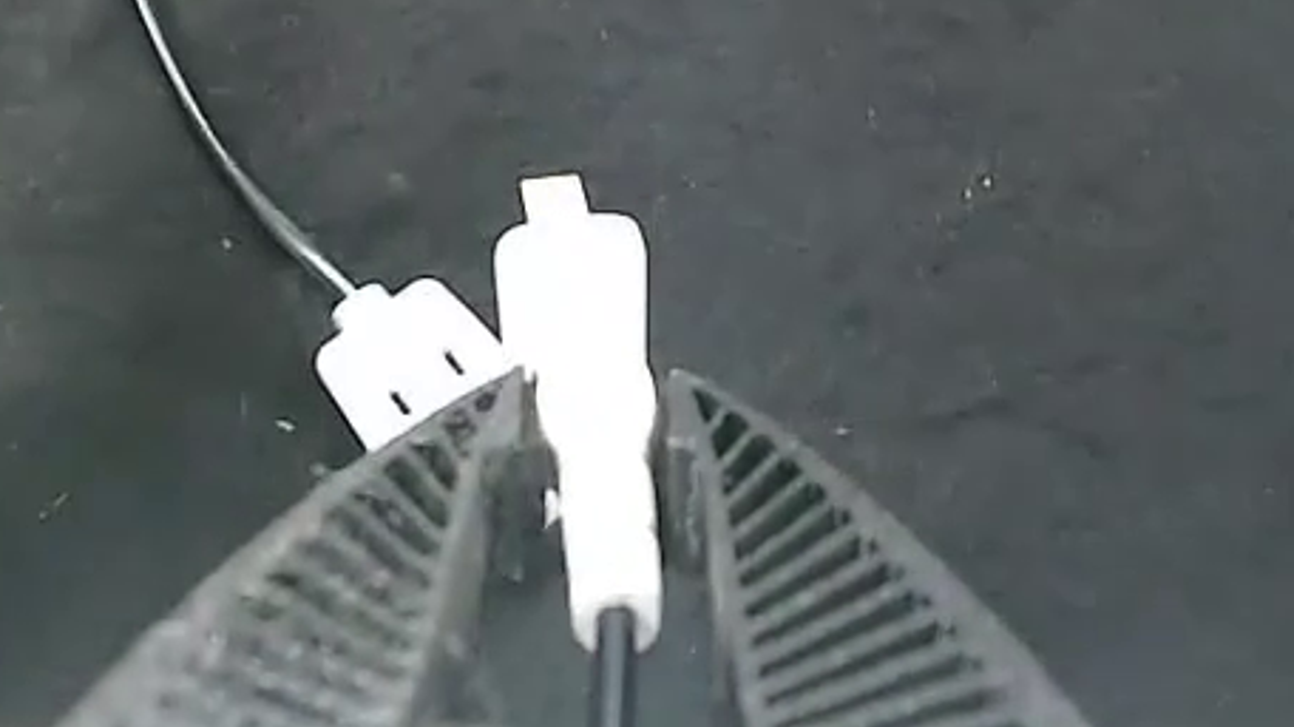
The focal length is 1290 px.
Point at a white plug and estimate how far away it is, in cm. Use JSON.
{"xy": [566, 265], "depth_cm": 13.2}
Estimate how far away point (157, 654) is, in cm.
8.6
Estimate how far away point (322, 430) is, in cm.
24.1
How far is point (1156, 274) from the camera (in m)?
0.27
